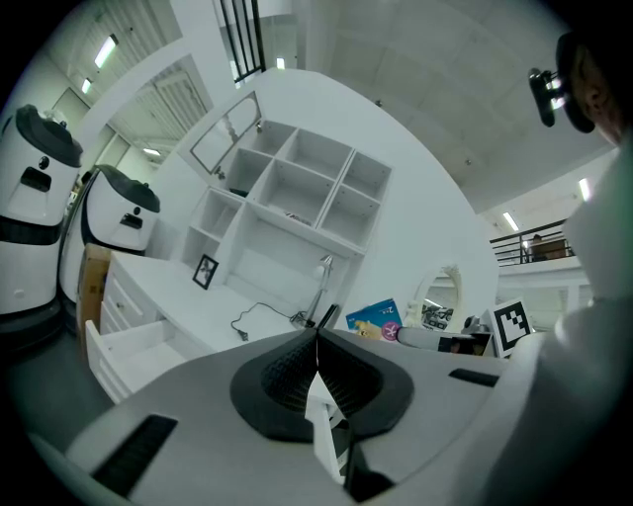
Tell me: the spot at pixel (227, 232) or the box seen at (374, 319), which is nearer the camera? the box seen at (374, 319)
Looking at this photo, what's the depth of the spot at pixel (216, 275)? (Unit: centimeters) ~73.1 cm
Depth reading at the spot at pixel (438, 218)? (Unit: centimeters) ~107.3 cm
How far into the scene is the spot at pixel (193, 158), counting from the camera? (Unit: centimeters) ~53.4 cm
Need depth of the spot at pixel (343, 292) from the camera. (Unit: centimeters) ~79.5 cm
How far is the box seen at (374, 319) located from the spot at pixel (438, 218)? (Unit: centimeters) ~137.4 cm
